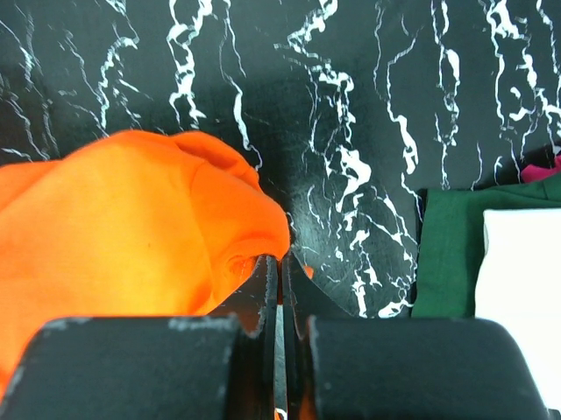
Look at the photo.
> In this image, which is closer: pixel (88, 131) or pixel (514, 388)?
pixel (514, 388)
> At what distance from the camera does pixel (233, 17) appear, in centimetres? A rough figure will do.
~29 centimeters
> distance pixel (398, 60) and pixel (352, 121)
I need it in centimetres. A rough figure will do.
~7 centimeters
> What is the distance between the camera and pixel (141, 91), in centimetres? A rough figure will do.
~30 centimeters
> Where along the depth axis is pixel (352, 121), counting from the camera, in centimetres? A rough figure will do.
~31 centimeters
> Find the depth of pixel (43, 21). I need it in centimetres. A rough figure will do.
~29 centimeters
